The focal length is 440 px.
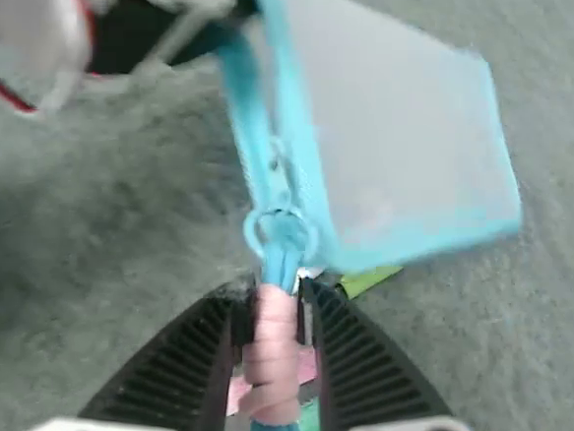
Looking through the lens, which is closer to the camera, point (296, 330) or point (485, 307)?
point (296, 330)

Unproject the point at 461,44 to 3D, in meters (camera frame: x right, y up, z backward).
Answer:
(0.130, 0.128, -0.329)

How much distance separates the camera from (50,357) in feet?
0.717

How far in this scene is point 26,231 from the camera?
0.229m

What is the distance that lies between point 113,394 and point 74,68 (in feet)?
0.282

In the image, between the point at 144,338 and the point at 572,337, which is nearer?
the point at 144,338

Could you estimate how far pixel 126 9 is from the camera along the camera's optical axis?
0.117 m

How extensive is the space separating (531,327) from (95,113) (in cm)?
29.8

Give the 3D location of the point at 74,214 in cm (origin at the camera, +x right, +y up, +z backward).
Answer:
(-11.0, 0.1, -23.6)

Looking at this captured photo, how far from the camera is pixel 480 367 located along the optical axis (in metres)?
0.271

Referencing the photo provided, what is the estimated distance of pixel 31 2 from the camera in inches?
4.58

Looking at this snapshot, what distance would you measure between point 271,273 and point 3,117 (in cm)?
19.5

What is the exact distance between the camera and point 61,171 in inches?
9.45

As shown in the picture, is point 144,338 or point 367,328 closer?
point 367,328

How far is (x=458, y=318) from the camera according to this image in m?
0.275

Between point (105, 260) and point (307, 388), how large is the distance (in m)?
0.123

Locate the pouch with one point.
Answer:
[396,151]

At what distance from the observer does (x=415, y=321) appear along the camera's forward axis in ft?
0.878
